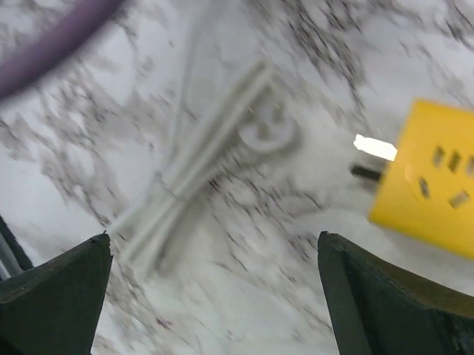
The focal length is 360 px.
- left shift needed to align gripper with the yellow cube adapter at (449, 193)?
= Nope.
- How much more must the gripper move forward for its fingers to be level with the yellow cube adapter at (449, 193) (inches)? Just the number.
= 0.6
